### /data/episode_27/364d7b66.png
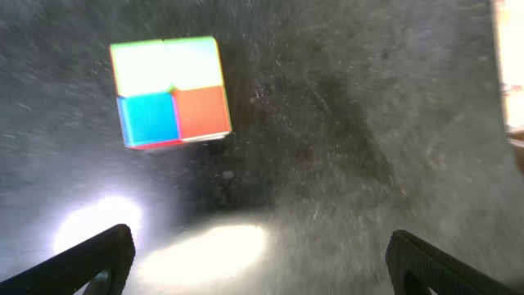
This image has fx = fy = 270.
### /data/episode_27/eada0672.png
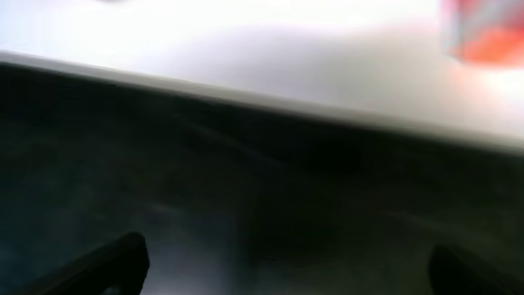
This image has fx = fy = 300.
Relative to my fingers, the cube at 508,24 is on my right.
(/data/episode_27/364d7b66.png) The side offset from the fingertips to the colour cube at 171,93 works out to 5 cm left.
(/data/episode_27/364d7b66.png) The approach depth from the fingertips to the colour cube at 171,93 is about 5 cm.
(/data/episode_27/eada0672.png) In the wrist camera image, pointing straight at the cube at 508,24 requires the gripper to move up.
